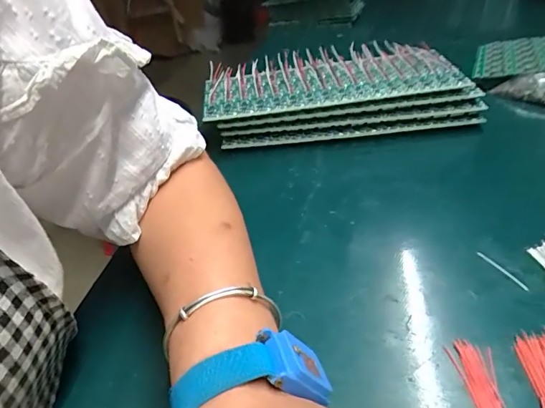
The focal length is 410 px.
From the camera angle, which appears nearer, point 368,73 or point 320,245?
point 320,245

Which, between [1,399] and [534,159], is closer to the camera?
[1,399]

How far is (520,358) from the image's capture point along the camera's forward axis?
241 mm

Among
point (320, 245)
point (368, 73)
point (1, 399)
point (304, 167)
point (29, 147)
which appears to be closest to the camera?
point (1, 399)

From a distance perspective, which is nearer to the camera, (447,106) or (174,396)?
(174,396)

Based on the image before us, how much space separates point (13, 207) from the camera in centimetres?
18.7

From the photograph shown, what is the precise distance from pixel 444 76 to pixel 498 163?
136 millimetres

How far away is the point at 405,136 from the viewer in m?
0.504

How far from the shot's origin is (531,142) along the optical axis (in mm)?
534

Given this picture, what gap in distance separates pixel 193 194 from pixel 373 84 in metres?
0.322

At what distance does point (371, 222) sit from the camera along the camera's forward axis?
1.221 feet

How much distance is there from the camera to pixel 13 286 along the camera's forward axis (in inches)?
7.21

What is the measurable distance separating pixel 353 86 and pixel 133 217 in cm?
35.0

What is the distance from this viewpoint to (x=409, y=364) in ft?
0.806

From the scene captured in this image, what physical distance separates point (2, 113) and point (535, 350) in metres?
0.313

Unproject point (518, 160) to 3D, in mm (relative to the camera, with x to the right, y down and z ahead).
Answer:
(329, -58, 542)

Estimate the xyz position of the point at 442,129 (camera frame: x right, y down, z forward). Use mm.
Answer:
(211, -93, 505)

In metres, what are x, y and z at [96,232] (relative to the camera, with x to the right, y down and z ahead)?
(-0.120, 0.019, 0.277)

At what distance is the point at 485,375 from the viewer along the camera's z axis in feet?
0.763

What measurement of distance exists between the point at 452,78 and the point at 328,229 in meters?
0.290

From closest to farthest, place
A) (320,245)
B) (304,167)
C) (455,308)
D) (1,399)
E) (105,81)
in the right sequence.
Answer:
1. (1,399)
2. (105,81)
3. (455,308)
4. (320,245)
5. (304,167)

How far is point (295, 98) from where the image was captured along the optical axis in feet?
1.589

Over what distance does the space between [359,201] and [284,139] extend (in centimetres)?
14.3
